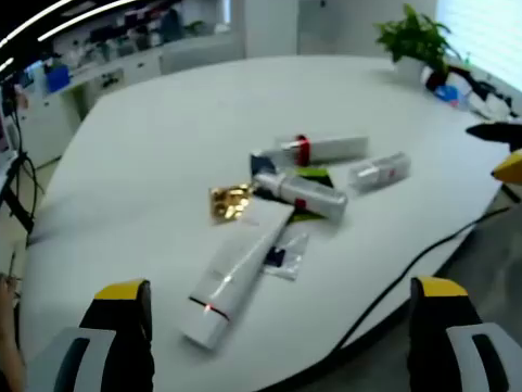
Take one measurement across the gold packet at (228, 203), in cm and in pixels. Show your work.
Physical span ≈ 5.6 cm
Endpoints: (210, 207), (251, 200)
Span in pixels = √((251 − 210)² + (207 − 200)²) = 42 px
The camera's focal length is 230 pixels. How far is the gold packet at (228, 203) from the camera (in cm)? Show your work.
Distance = focal length × physical span / span in pixels = 230 × 5.6 / 42 = 30.7 cm
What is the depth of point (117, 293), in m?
0.08
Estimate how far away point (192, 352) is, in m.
0.16
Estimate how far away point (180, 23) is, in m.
3.04
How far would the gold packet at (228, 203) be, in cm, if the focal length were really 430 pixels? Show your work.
Distance = focal length × physical span / span in pixels = 430 × 5.6 / 42 = 57.3 cm
